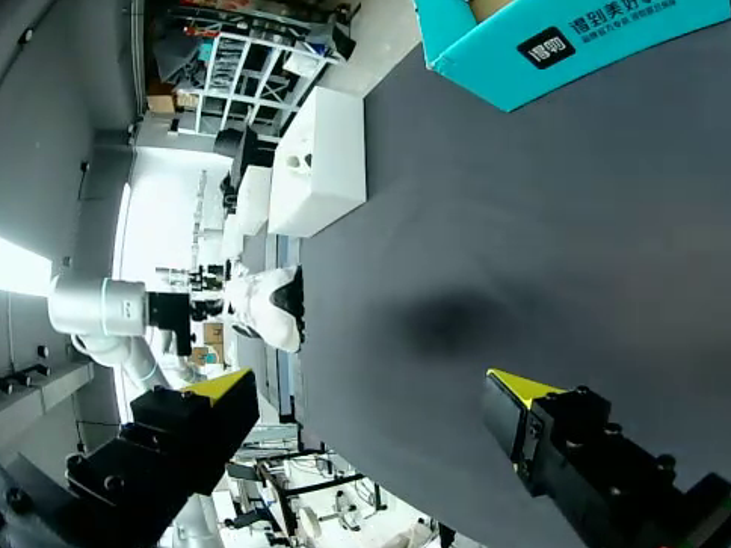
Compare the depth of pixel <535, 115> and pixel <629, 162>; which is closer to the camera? Pixel <629, 162>
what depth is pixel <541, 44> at 23.8 centimetres
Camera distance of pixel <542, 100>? 33.1 centimetres
